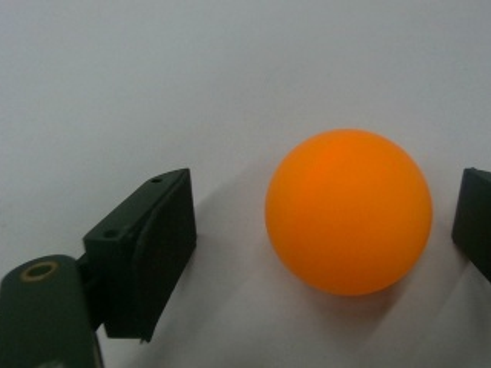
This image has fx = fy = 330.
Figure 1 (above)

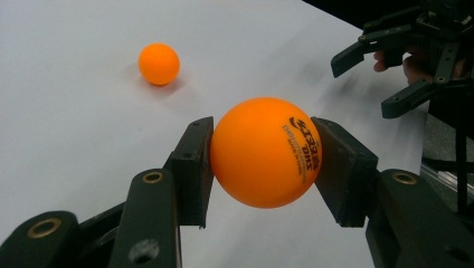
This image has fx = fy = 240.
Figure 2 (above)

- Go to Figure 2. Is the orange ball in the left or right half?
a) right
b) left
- b
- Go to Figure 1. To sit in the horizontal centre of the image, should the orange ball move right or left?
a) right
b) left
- b
